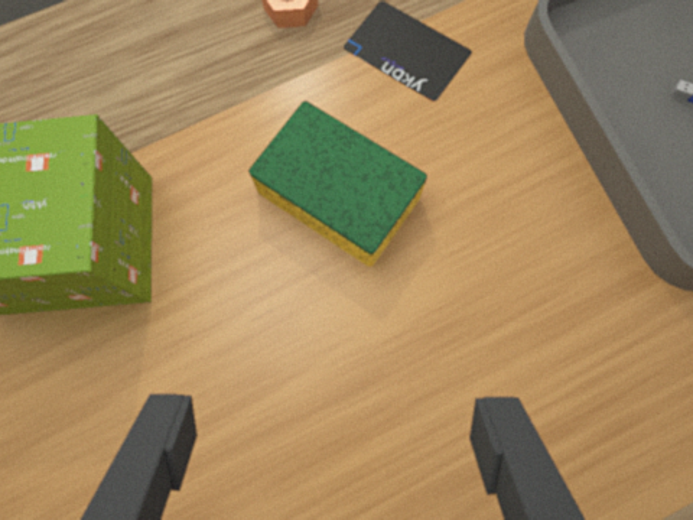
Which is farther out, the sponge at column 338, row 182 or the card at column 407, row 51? The card is deeper.
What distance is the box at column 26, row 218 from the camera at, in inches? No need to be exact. It's roughly 11 inches from the lens.
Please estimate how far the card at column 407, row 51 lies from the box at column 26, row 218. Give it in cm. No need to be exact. I get 29 centimeters.
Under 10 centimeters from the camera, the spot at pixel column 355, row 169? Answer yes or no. no
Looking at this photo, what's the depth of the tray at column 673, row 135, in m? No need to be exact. Roughly 0.39 meters.
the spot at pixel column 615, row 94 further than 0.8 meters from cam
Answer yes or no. no
